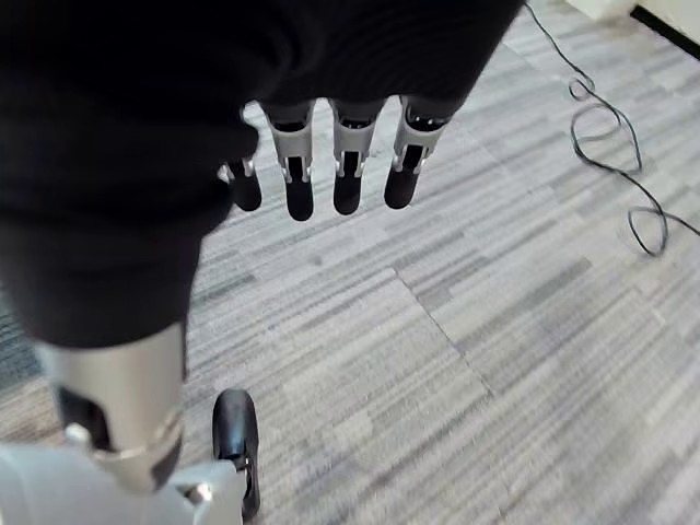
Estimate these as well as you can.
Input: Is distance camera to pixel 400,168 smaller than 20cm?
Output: Yes
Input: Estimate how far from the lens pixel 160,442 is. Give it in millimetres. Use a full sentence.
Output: Seen from the camera, pixel 160,442 lies at a depth of 131mm.
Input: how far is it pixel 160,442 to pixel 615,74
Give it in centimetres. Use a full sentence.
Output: In the real scene, pixel 160,442 and pixel 615,74 are separated by 166.3cm, point to point.
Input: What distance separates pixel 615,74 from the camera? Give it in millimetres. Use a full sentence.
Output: Along the camera's viewing axis, pixel 615,74 is 1186mm out.
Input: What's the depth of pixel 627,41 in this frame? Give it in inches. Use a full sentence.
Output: Pixel 627,41 appears at a camera distance of 51.5in.
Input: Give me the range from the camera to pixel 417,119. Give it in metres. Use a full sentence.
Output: The distance from the camera to pixel 417,119 is 0.118m.
